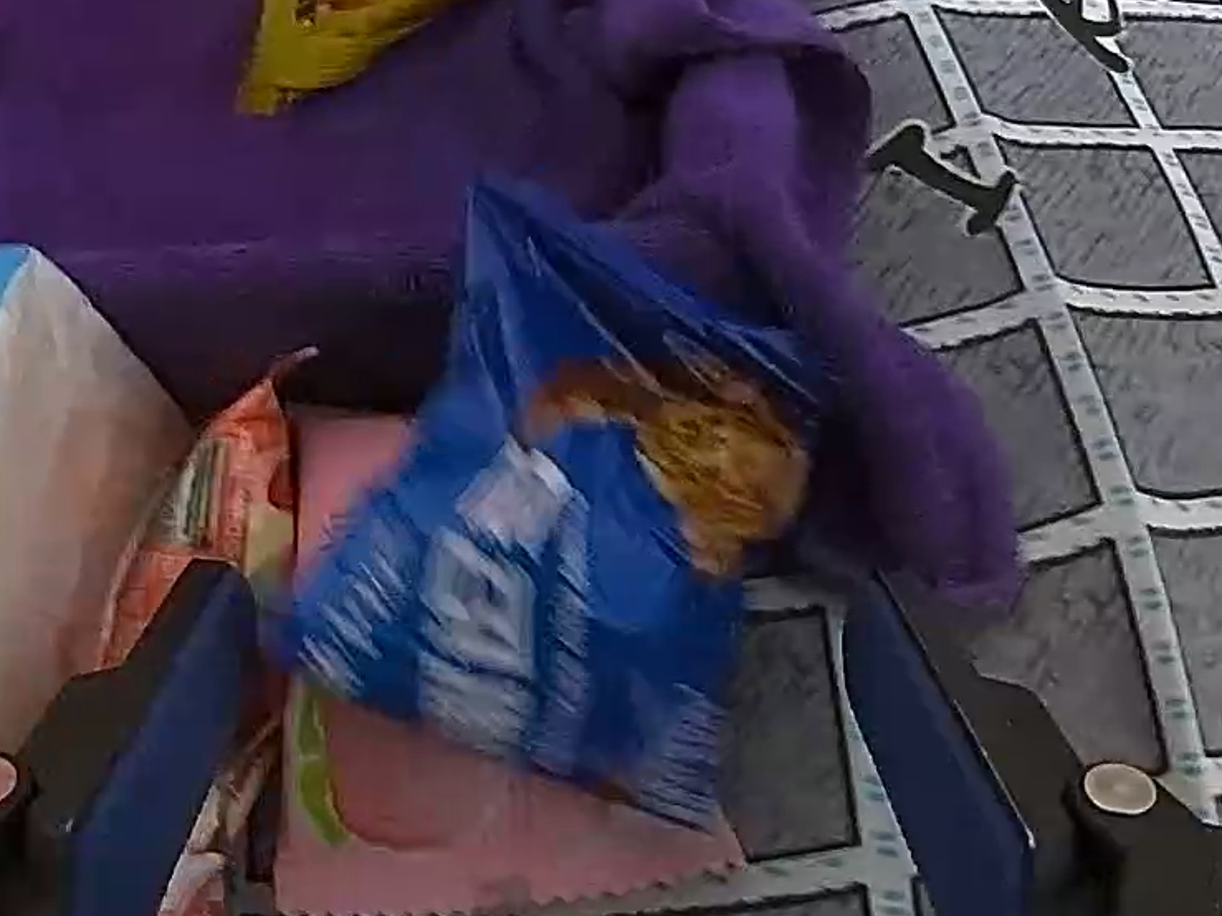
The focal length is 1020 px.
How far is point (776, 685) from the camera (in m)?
0.125
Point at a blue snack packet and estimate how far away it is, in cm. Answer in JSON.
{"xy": [534, 597], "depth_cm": 10.4}
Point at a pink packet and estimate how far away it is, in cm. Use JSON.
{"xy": [397, 822], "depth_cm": 11.4}
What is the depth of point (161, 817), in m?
0.075
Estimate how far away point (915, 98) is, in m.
0.183
